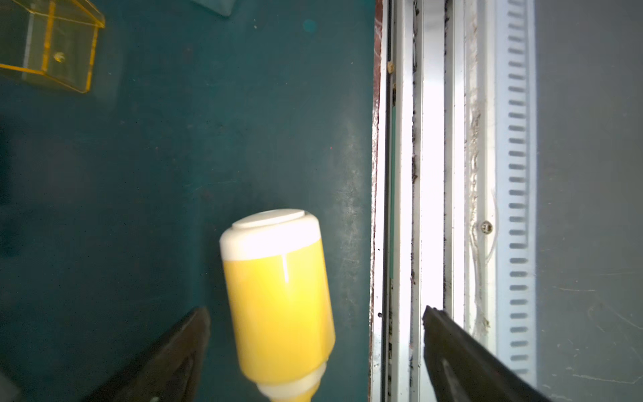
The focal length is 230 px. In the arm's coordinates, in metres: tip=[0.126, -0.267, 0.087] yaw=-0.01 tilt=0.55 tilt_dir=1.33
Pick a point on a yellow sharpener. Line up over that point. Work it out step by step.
Yellow sharpener: at (278, 295)
Spot straight below the gripper: (317, 318)
Offset right in the image ≈ -0.016 m
Offset up in the image ≈ 0.011 m
Image right, in the arm's axes = (cos(yaw), sin(yaw)) = (cos(-0.01), sin(-0.01)) = (1.000, -0.010)
Image up, in the arm's axes = (-sin(yaw), cos(yaw)) = (0.010, 1.000)
Move = offset right × image right + offset up × image up = -0.016 × (1.000, -0.010) + 0.011 × (0.010, 1.000) = (-0.016, 0.011) m
New position = tip + move = (0.126, -0.267) + (-0.016, 0.011) = (0.110, -0.256) m
Length of the move = √((-0.016)² + 0.011²) = 0.019 m
Already lined up (within 0.02 m)? 0.019 < 0.02, so yes
